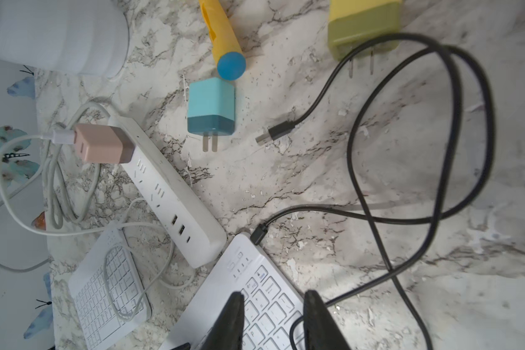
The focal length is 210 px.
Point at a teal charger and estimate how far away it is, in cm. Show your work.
Position in the image: (211, 102)
Edge pixels: (187, 114), (234, 114)
Apparent size = 234 - 187 = 47 px
Physical size ≈ 4.5 cm
Depth = focal length × physical size / apparent size = 210 × 4.5 / 47 = 20.1 cm
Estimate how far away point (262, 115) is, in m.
0.19
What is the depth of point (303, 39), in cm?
17.1
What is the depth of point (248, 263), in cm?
20.2
